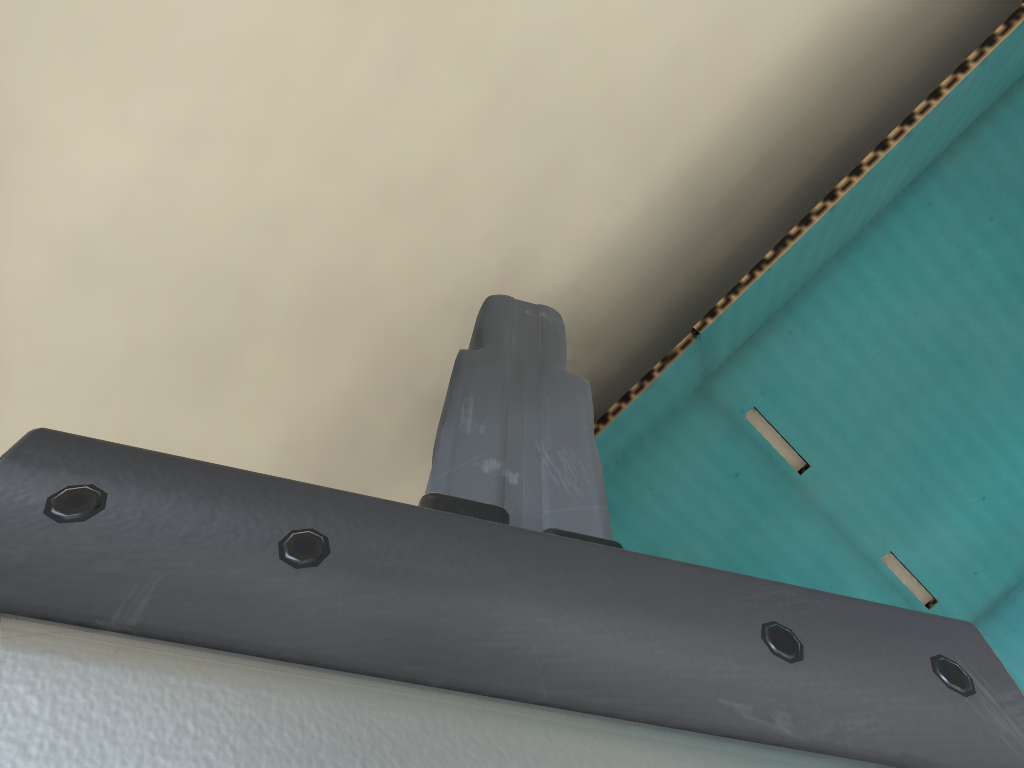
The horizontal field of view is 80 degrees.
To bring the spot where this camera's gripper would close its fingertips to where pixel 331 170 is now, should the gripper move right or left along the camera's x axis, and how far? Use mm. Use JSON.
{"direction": "left", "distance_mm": 55}

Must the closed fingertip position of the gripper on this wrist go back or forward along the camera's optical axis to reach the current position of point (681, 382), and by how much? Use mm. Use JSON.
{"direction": "forward", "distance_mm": 23}

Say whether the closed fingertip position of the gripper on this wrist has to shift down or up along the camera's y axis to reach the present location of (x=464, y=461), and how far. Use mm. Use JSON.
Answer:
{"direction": "down", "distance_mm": 24}

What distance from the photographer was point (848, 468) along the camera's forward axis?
0.704 feet

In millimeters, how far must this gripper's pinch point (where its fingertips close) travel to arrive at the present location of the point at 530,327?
17

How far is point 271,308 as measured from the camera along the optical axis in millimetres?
189

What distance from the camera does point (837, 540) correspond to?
8.71 inches

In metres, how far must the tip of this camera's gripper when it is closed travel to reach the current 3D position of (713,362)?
0.07

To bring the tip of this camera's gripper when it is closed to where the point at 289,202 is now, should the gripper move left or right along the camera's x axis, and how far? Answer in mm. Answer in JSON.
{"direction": "left", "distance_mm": 68}

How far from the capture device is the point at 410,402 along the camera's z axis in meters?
0.20

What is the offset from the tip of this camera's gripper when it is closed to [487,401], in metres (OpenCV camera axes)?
(-0.005, 0.016, -0.045)

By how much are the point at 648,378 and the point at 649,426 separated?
49 millimetres

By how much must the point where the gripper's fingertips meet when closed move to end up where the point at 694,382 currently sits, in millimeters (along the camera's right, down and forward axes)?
(57, 12, 38)

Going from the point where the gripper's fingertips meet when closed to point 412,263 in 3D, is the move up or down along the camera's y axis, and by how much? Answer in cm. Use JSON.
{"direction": "up", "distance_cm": 2.5}

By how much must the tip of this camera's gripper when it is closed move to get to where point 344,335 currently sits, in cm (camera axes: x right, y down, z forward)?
(-5.4, -0.3, 4.1)

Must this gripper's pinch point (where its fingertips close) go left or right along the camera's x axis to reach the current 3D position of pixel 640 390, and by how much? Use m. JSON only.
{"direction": "right", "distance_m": 0.031}

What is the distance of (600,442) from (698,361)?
0.121 ft

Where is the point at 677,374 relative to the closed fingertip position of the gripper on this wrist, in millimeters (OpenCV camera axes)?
(44, 10, 10)

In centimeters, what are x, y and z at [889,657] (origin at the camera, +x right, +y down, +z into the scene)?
(4.2, 3.0, 6.7)

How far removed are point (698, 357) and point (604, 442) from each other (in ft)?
0.11
